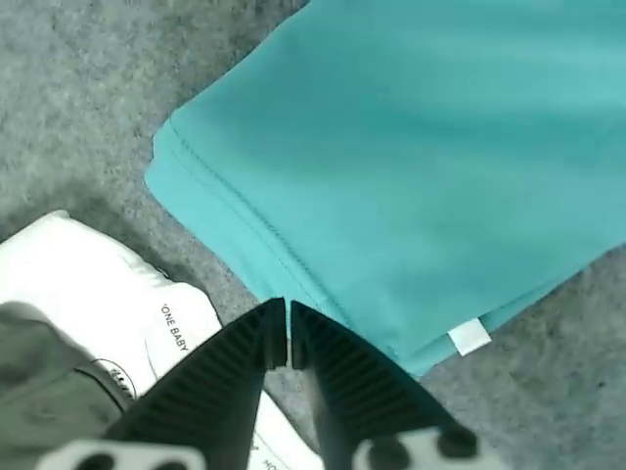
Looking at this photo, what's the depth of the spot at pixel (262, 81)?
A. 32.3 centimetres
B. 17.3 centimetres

B

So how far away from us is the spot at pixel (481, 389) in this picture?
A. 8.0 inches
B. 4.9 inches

A

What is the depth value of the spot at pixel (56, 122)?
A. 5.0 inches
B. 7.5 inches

B

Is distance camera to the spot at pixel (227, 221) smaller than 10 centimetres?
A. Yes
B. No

B

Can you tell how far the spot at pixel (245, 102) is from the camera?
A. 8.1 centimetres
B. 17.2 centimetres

B

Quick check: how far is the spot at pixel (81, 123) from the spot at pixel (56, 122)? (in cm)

1.2 centimetres

